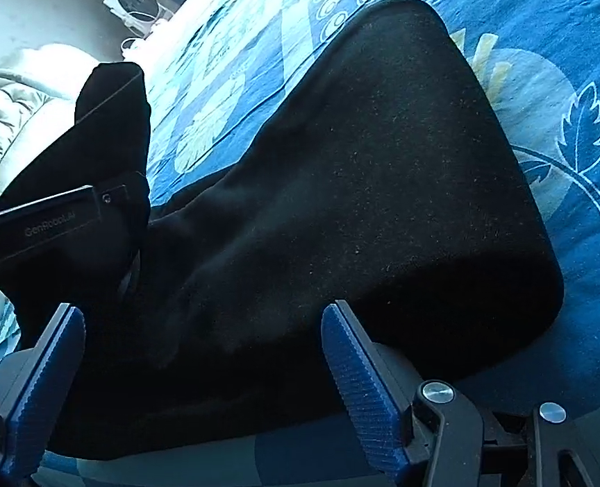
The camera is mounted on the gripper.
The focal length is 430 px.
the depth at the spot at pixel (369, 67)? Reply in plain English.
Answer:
It's 6.6 inches away.
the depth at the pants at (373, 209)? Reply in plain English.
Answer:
It's 5.5 inches away.
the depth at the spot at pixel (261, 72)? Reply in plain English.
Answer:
It's 16.1 inches away.
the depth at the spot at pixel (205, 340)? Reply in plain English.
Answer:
It's 7.3 inches away.
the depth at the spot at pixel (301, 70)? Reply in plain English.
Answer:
It's 13.2 inches away.
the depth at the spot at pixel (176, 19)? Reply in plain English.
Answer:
It's 53.6 inches away.
